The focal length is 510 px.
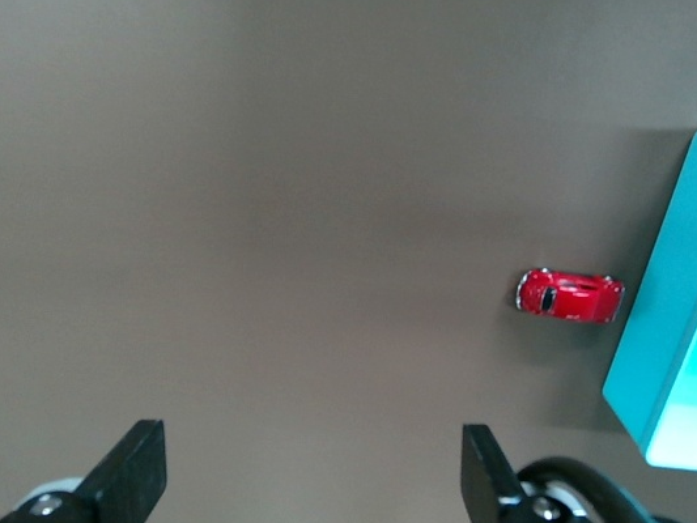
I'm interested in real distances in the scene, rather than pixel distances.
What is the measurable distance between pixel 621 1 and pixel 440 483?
53.2 centimetres

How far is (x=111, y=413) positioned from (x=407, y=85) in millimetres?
455

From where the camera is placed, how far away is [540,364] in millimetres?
551

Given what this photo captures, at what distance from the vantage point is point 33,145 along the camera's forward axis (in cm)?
45.2

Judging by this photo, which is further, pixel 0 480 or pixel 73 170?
pixel 0 480

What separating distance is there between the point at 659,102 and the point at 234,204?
16.17 inches

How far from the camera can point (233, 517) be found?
598 millimetres

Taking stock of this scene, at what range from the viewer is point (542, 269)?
1.687 ft

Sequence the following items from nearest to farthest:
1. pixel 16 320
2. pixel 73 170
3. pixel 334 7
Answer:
pixel 334 7, pixel 73 170, pixel 16 320

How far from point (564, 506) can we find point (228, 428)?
1.652ft

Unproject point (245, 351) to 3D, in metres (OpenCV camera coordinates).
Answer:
(-0.107, 0.093, 0.528)

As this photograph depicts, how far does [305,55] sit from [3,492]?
1.897ft

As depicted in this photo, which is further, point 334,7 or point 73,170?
point 73,170

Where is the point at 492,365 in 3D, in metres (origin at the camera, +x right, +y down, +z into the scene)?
(0.156, 0.112, 0.549)

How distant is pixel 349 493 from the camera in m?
0.594

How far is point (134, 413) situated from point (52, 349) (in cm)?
10.7

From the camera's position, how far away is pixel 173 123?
45.1 centimetres

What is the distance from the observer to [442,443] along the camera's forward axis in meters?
0.578

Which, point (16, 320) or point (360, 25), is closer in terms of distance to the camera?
point (360, 25)

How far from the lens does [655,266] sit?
503 millimetres

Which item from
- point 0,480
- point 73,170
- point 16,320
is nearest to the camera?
point 73,170

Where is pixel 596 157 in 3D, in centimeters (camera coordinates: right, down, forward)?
(23.9, -10.0, 48.0)

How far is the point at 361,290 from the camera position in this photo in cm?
51.2
